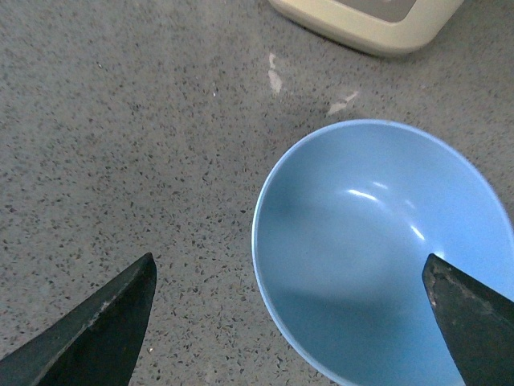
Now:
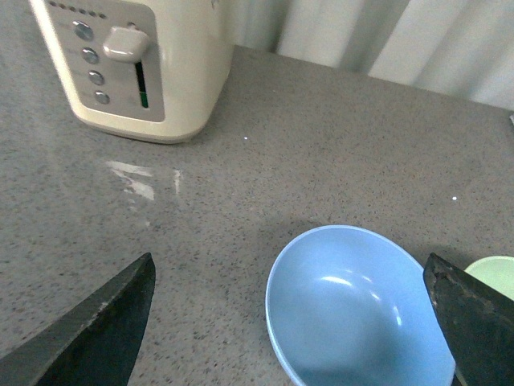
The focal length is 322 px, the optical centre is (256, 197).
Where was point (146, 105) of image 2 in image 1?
out of view
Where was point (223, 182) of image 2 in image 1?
[440, 127]
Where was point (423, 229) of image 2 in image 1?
out of view
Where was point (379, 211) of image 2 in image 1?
out of view
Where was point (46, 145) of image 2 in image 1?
[219, 26]
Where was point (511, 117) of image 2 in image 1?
out of view
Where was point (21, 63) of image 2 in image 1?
out of view
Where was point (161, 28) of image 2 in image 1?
out of view
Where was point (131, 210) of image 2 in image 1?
hidden
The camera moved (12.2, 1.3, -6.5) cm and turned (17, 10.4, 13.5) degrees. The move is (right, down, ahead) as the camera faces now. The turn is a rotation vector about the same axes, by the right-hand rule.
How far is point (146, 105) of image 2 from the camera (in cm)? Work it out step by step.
Same point in image 1: out of view, so can't triangulate
Estimated depth ≈ 30.1 cm
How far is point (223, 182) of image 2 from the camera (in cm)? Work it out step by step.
Same point in image 1: (440, 127)
Lens distortion: small
Corrected for the turn = (440, 127) rotated by (-17, -10.4, -13.5) degrees = (357, 195)
Parallax in x = 357 - 223 = 134 px
Pixels from centre = 357 - 256 = 101 px
Depth = (focal length × move right - pixels from centre × move ahead) / parallax = (322 × 12.2 - 101 × (-6.5)) / 134 = (3928.4 - (-656.5)) / 134 = 4584.9 / 134 = 34.2 cm
